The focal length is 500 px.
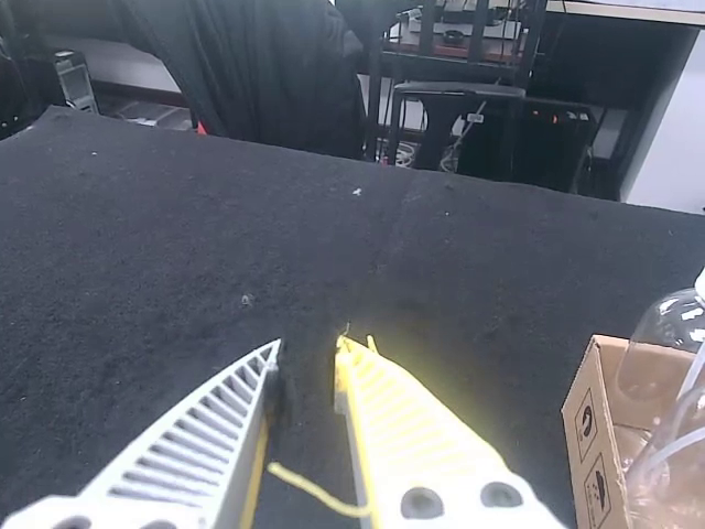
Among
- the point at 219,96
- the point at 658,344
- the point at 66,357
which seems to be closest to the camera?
the point at 658,344

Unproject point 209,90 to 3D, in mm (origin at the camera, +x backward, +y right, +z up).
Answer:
(-816, -211, 272)

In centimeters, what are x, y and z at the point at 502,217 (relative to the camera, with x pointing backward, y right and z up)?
(-42.7, 13.8, 3.5)

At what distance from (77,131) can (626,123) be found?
162.8 cm

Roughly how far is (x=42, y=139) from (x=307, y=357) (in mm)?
414

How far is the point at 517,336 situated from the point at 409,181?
20.3cm

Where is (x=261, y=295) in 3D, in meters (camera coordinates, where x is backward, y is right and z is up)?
(-0.346, -0.054, -0.026)

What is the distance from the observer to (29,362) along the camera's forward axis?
11.64 inches

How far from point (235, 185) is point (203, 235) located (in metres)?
0.080

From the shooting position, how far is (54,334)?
1.032ft

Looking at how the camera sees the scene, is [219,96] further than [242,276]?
Yes

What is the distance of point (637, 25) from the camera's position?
141.7 centimetres

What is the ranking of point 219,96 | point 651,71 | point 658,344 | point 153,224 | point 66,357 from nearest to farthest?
1. point 658,344
2. point 66,357
3. point 153,224
4. point 219,96
5. point 651,71

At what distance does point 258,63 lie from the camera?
33.48 inches

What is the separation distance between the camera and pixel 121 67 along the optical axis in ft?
6.828

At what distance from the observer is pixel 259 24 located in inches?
32.34

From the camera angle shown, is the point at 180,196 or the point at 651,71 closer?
the point at 180,196

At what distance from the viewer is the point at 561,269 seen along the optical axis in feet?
1.224

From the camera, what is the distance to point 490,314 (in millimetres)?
336

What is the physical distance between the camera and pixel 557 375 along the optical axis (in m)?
0.294

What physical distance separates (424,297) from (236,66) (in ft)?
2.099

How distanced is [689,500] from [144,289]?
1.063 feet

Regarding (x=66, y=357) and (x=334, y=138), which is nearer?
(x=66, y=357)
